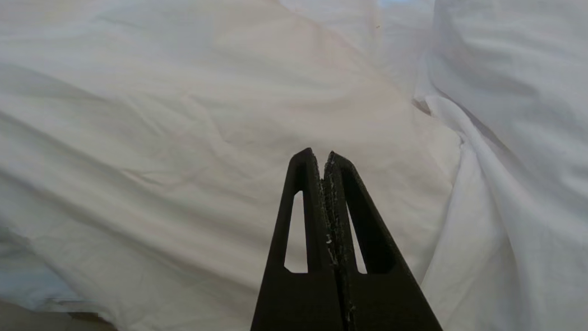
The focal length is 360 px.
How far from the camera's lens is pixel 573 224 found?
0.222 m

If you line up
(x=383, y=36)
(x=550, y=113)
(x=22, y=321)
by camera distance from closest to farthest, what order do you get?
(x=550, y=113)
(x=383, y=36)
(x=22, y=321)

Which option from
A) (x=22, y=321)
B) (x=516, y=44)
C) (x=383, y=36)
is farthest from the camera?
(x=22, y=321)

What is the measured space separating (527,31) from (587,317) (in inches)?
8.12

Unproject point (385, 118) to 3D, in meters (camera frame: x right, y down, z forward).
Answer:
(0.072, -0.037, 0.285)

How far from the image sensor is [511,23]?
28.5cm

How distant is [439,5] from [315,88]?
5.85 inches

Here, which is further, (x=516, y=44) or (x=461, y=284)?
(x=516, y=44)

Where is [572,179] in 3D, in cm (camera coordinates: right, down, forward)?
(18.0, 0.9, 23.1)

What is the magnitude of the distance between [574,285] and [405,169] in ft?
0.415

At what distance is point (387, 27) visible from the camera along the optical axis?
1.598ft

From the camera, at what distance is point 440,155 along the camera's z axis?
0.276 meters

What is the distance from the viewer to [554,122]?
0.248 metres

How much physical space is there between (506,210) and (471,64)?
124 mm

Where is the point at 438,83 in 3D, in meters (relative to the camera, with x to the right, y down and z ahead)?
(0.134, -0.076, 0.339)

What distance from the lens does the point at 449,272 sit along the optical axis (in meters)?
0.252

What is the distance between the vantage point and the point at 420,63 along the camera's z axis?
0.392 metres

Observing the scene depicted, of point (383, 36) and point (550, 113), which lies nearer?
point (550, 113)

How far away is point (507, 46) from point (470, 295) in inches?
7.48

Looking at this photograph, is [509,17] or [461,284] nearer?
[461,284]

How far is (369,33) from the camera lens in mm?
475

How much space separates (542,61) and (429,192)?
0.415 ft

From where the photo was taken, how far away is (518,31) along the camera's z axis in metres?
0.281
